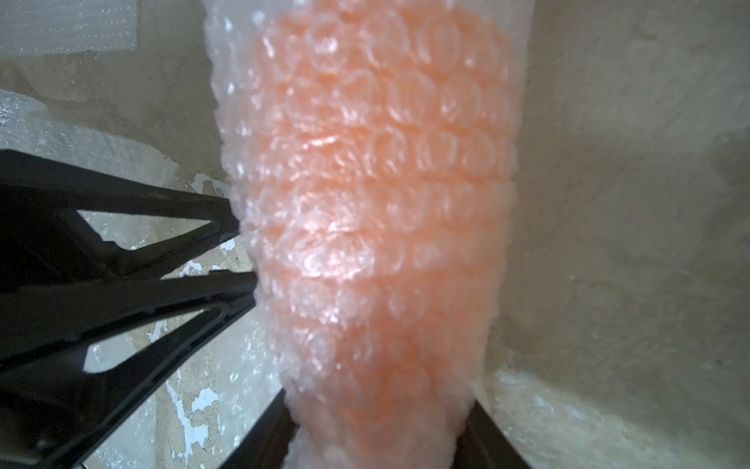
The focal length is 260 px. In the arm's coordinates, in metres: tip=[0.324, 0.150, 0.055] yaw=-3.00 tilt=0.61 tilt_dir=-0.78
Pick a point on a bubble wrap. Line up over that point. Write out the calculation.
Bubble wrap: at (68, 23)
Spot straight below the gripper: (408, 340)
Error right in the picture ≈ -0.347 m
Error up in the picture ≈ 0.246 m
Picture right, in the arm's axes = (cos(yaw), sin(yaw)) = (cos(-3.00), sin(-3.00)) = (-0.990, -0.141)
Picture up, in the arm's axes = (-sin(yaw), cos(yaw)) = (0.141, -0.990)
Move = error right × picture right + error up × picture up = -0.347 × (-0.990, -0.141) + 0.246 × (0.141, -0.990) = (0.378, -0.195) m
New position = tip + move = (0.324, 0.150) + (0.378, -0.195) = (0.702, -0.045) m
Distance to move = √(0.378² + (-0.195)²) = 0.425 m
Lined up to begin with (within 0.02 m)? 0.425 ≥ 0.02, so no
